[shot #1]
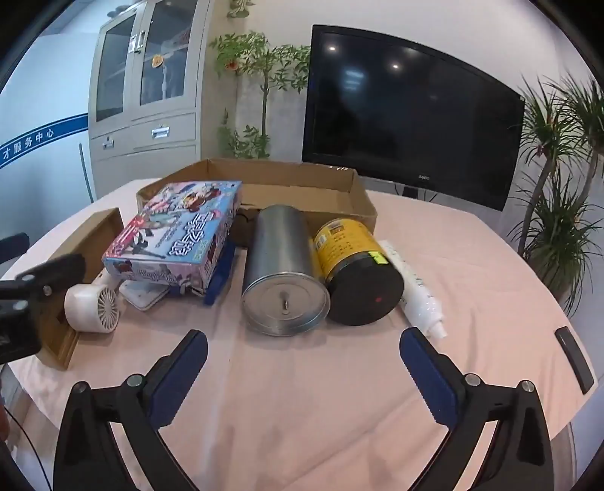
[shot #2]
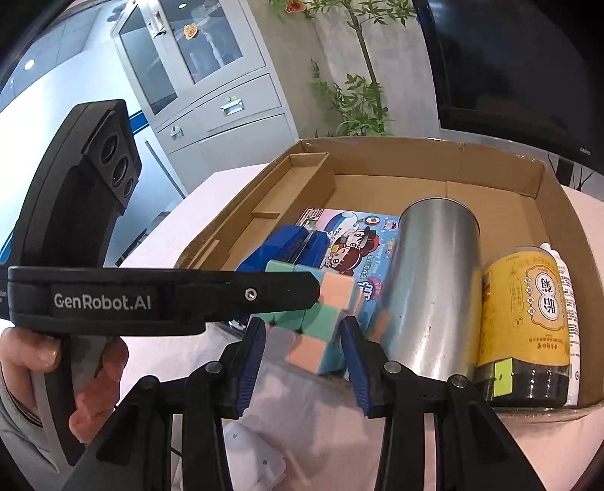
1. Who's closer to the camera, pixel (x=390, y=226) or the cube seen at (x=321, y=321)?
The cube seen at (x=321, y=321) is the nearer one.
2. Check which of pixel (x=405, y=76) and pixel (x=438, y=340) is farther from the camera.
Pixel (x=405, y=76), I'd say.
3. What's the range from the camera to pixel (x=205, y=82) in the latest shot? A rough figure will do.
Looks like 601 millimeters.
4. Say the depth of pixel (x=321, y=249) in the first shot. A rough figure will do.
Approximately 288 millimeters.
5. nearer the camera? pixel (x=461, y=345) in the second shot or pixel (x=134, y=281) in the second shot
Pixel (x=134, y=281) in the second shot, by the look of it.
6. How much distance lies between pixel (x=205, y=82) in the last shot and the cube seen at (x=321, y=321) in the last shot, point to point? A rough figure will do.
Roughly 910 millimeters in a straight line.
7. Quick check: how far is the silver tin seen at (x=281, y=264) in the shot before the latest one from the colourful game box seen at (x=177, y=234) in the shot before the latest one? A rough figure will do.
I get 122 millimeters.
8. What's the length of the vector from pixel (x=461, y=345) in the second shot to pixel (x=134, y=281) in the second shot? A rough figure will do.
Approximately 146 millimeters.
